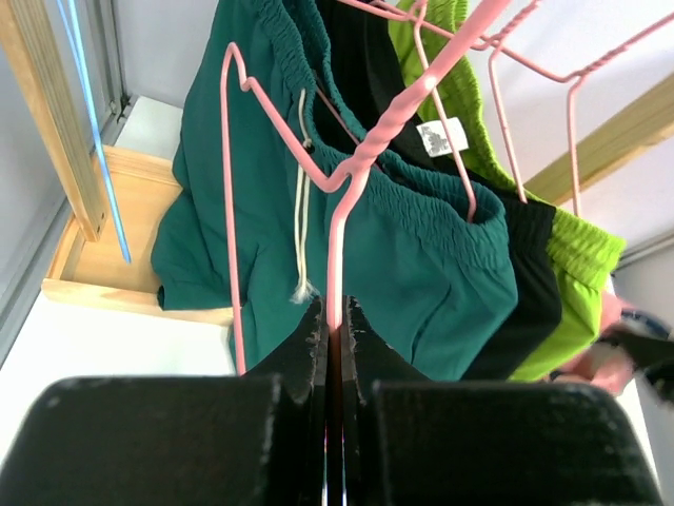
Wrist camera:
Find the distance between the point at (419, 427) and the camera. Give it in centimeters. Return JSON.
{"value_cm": 3.0}
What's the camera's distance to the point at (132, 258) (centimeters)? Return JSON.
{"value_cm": 60.4}
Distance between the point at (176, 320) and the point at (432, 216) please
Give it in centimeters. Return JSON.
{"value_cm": 44.6}
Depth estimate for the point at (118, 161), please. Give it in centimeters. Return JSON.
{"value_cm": 63.4}
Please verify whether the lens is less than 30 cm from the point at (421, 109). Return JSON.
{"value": false}
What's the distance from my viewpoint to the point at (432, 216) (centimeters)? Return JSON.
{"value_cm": 30.3}
